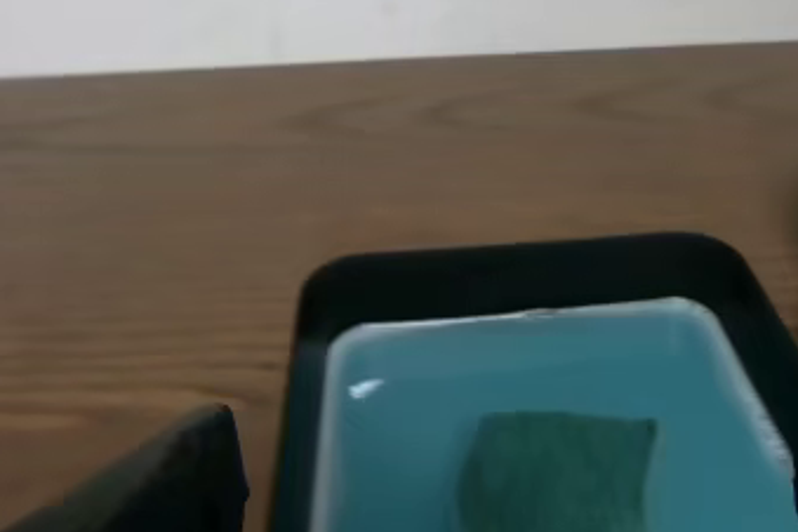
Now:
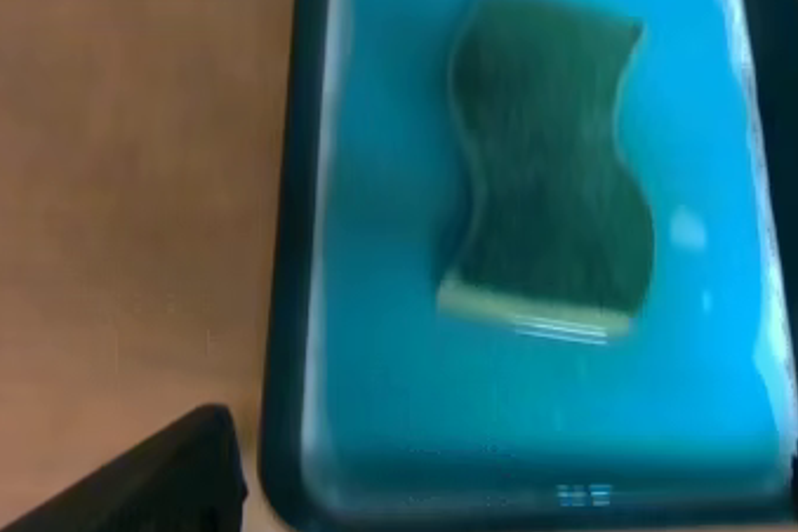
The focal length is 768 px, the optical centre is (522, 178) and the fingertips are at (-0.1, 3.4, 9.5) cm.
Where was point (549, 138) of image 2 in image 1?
out of view
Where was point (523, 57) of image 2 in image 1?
[532, 468]
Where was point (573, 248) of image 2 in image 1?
out of view
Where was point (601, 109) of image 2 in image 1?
[631, 518]
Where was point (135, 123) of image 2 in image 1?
out of view
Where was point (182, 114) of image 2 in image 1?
out of view
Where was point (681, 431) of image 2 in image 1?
out of view
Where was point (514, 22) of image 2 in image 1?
[516, 435]
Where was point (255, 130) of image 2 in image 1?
out of view
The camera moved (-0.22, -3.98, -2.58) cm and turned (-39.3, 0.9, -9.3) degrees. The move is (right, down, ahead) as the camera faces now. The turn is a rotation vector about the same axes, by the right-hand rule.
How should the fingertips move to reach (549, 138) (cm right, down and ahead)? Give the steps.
Same point in image 1: out of view, so can't triangulate
Estimated depth ≈ 27.2 cm
Right of the camera = (x - centre x) · depth / focal length = (549 - 522) · 27.2 / 768 = 1.0 cm
Down from the camera = (y - centre y) · depth / focal length = (138 - 178) · 27.2 / 768 = -1.4 cm
From the fingertips = (right, down, depth) - fingertips = (1.0, -1.4, 27.2) - (-0.1, 3.4, 9.5) = (1.1, -4.8, 17.7) cm
Between the fingers? no
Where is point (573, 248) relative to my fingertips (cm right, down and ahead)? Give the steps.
Same point in image 1: out of view, so can't triangulate
Estimated depth ≈ 25.8 cm
Right of the camera = (x - centre x) · depth / focal length = (573 - 522) · 25.8 / 768 = 1.7 cm
Down from the camera = (y - centre y) · depth / focal length = (248 - 178) · 25.8 / 768 = 2.4 cm
From the fingertips = (right, down, depth) - fingertips = (1.7, 2.4, 25.8) - (-0.1, 3.4, 9.5) = (1.8, -1.0, 16.3) cm
Between the fingers? no
